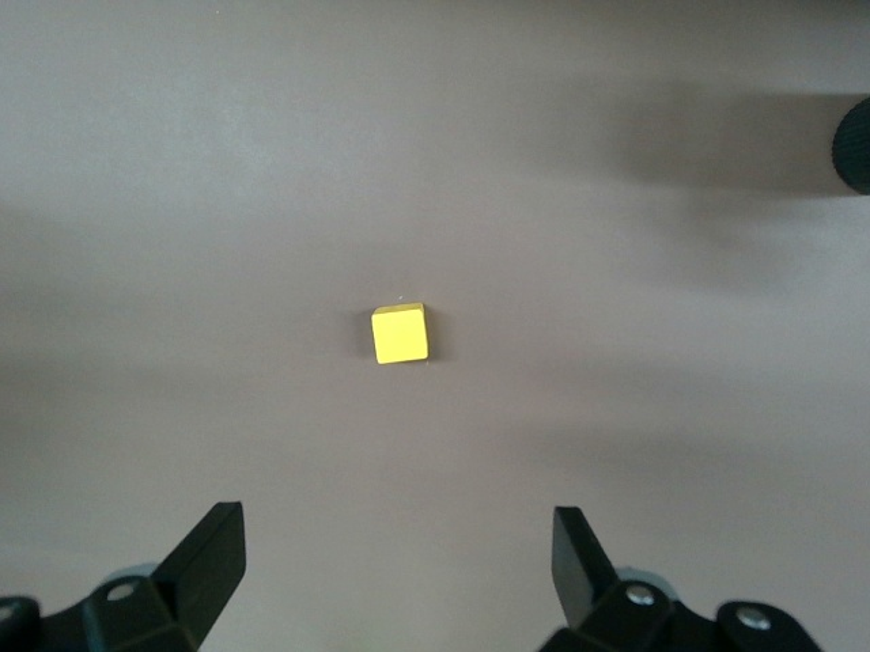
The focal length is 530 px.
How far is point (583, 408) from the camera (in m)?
0.571
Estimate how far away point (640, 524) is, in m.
0.595
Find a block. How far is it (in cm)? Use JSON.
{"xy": [401, 336], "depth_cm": 51.0}
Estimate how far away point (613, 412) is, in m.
0.571
